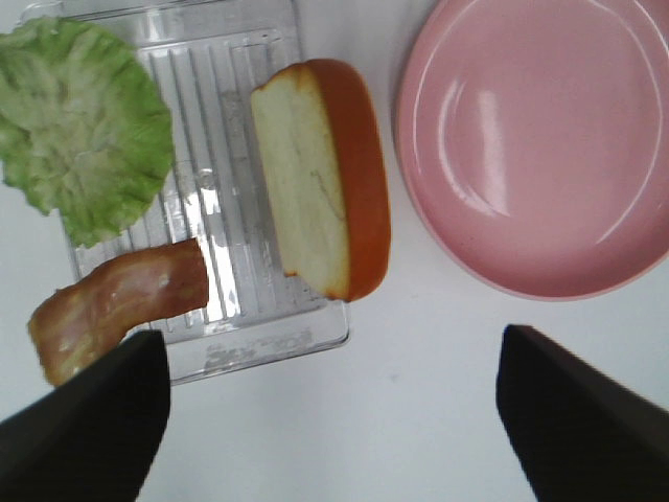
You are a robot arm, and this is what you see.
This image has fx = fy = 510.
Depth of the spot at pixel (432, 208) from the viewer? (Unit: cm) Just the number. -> 31.9
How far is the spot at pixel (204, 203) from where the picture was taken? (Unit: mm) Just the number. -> 310
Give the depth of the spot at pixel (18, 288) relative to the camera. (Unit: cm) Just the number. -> 30.1
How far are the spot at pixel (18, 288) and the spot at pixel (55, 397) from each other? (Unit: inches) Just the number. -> 9.9
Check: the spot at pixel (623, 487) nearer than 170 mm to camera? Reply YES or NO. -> YES
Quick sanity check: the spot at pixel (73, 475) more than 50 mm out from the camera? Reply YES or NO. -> YES
